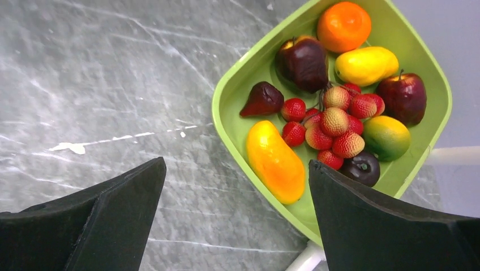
In which horizontal direction in the image must the maroon apple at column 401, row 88 be moved to line up with the gripper?
a) left
b) right
a)

Horizontally, is the gripper to the left or right of the lime green tray at column 394, row 35 in the frame?
a) left
b) right
a)

Will the fingertips go beyond the lime green tray at column 394, row 35 if the gripper is pushed forward 700 millimeters?
a) Yes
b) No
a)

Is the maroon apple located up or down from the lime green tray at column 394, row 35, as seen in the picture?
a) down
b) up
a)

